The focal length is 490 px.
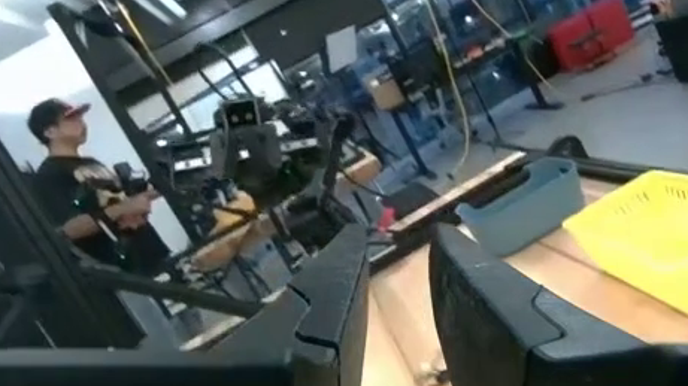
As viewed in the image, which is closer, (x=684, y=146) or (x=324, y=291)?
(x=324, y=291)

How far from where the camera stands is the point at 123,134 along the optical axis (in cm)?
323.4

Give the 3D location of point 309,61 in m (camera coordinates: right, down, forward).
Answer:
(-0.270, -1.040, 3.818)

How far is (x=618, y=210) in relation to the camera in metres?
0.48

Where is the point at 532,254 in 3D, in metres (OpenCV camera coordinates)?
(0.211, 0.068, 0.542)

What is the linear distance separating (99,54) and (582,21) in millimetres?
3820

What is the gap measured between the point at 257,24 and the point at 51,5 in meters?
1.38

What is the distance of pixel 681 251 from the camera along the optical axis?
41.4 centimetres

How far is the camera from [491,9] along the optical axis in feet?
12.79

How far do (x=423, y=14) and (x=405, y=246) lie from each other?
3.49m

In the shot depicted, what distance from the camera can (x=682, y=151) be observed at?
87.95 inches

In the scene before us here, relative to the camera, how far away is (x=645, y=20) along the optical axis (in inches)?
159.25

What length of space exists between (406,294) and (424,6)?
3680 millimetres

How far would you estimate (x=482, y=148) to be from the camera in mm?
3851

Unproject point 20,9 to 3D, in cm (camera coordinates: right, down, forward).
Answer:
(-204.7, -116.1, 307.0)

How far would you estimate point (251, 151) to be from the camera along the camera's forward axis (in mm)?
547

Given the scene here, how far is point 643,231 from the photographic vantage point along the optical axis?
46.4cm

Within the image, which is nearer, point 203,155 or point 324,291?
point 324,291

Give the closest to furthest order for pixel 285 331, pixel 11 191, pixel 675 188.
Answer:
1. pixel 285 331
2. pixel 675 188
3. pixel 11 191

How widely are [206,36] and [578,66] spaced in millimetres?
3082

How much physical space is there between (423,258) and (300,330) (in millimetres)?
624

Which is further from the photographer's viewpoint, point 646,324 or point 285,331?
point 646,324

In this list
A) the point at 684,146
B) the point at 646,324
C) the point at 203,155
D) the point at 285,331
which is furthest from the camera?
the point at 684,146
